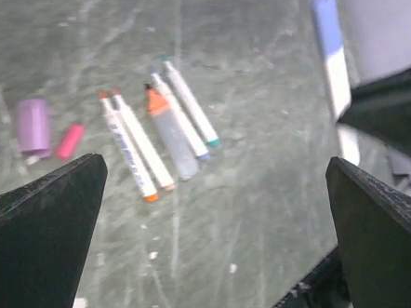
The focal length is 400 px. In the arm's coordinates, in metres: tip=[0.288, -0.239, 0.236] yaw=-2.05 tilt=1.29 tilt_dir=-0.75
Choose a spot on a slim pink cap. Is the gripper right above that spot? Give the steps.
Slim pink cap: pixel (69, 142)
Going straight down, the gripper lands at: (19, 198)
Offset right in the image ~ 0.029 m
Offset up in the image ~ 0.049 m
Image right, in the arm's axes = (cos(yaw), sin(yaw)) = (cos(-2.05), sin(-2.05)) = (-0.461, -0.887)
Image up, in the arm's axes = (-sin(yaw), cos(yaw)) = (0.887, -0.461)
Move = offset right * image right + offset up * image up = 0.029 * (-0.461, -0.887) + 0.049 * (0.887, -0.461) = (0.030, -0.048) m
Target = tip + move = (0.288, -0.239) + (0.030, -0.048) = (0.318, -0.287) m
Distance to move = sqrt(0.030**2 + (-0.048)**2) = 0.057 m
Lined up (within 0.02 m)? 0.057 >= 0.02, so no
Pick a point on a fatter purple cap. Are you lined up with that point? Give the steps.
Fatter purple cap: pixel (33, 125)
Going straight down, the gripper lands at: (19, 198)
Offset right in the image ~ -0.004 m
Offset up in the image ~ 0.054 m
Image right, in the arm's axes = (cos(yaw), sin(yaw)) = (cos(-2.05), sin(-2.05)) = (-0.461, -0.887)
Image up, in the arm's axes = (-sin(yaw), cos(yaw)) = (0.887, -0.461)
Move = offset right * image right + offset up * image up = -0.004 * (-0.461, -0.887) + 0.054 * (0.887, -0.461) = (0.050, -0.021) m
Target = tip + move = (0.288, -0.239) + (0.050, -0.021) = (0.338, -0.260) m
Distance to move = sqrt(0.050**2 + (-0.021)**2) = 0.054 m
Lined up (within 0.02 m)? 0.054 >= 0.02, so no
